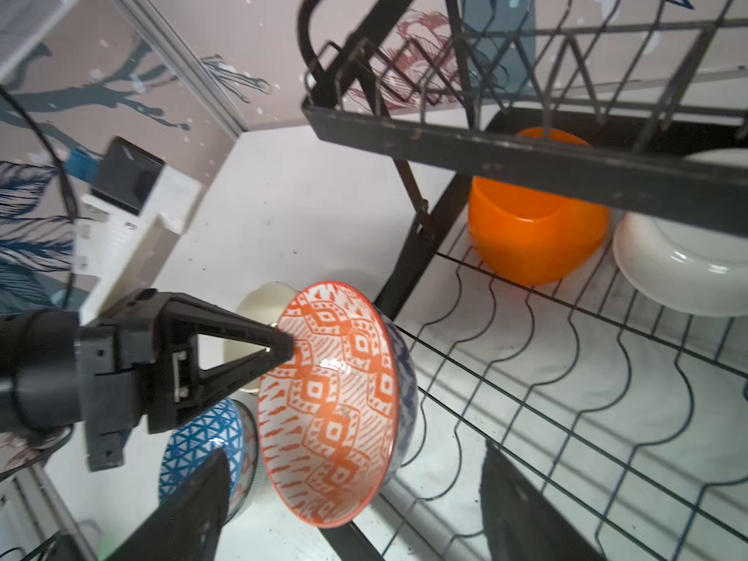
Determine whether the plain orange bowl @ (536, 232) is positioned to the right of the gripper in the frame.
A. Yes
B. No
A
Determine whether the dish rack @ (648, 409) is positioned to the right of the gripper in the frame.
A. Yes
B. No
A
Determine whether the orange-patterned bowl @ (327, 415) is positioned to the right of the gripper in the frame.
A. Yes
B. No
B
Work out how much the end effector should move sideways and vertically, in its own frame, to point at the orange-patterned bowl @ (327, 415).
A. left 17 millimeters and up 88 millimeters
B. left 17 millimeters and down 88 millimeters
B
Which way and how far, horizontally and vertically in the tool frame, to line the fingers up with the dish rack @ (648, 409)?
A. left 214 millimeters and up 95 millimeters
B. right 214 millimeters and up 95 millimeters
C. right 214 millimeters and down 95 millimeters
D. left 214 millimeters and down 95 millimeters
C
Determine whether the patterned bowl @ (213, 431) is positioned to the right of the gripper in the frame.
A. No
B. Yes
A
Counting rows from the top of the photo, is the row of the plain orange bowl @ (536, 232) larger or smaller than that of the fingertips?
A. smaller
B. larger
A
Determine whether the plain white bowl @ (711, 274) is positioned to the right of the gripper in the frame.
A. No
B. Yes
B
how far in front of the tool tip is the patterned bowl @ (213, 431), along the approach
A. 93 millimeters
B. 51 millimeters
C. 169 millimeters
C
